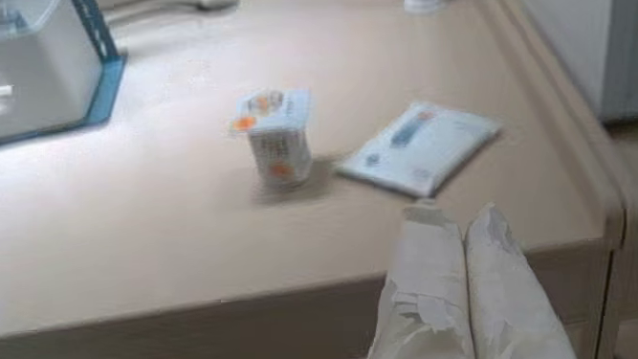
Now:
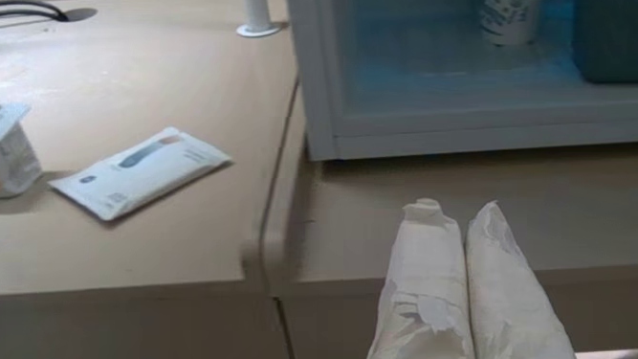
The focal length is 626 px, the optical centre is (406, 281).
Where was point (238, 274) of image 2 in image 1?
[598, 232]
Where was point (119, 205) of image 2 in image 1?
[429, 180]
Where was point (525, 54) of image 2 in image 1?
out of view
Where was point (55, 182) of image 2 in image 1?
[339, 166]
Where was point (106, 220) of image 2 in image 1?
[424, 196]
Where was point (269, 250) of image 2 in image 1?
[631, 206]
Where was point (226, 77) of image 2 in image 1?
[427, 50]
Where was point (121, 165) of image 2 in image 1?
[395, 142]
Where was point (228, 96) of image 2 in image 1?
[446, 68]
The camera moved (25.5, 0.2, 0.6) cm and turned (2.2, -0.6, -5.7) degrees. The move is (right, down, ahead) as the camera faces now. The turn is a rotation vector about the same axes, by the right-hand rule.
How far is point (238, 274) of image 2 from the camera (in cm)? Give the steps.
Same point in image 1: (598, 232)
Lens distortion: small
With the camera's turn undone = (598, 232) rotated by (-2.2, 0.6, 5.7) degrees = (608, 276)
Disparity in x = 608 - 238 = 370 px
Pixels from centre = 608 - 406 = 202 px
Depth = (focal length * move right - pixels from centre * move ahead) / disparity = (626 * 25.5 - 202 * 0.6) / 370 = (15963 - 121.2) / 370 = 15841.8 / 370 = 42.8 cm
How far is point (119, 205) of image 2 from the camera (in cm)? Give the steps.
Same point in image 1: (429, 180)
Lens distortion: small
With the camera's turn undone = (429, 180) rotated by (-2.2, 0.6, 5.7) degrees = (444, 208)
Disparity in x = 444 - 119 = 325 px
Pixels from centre = 444 - 406 = 38 px
Depth = (focal length * move right - pixels from centre * move ahead) / disparity = (626 * 25.5 - 38 * 0.6) / 325 = (15963 - 22.8) / 325 = 15940.2 / 325 = 49.0 cm
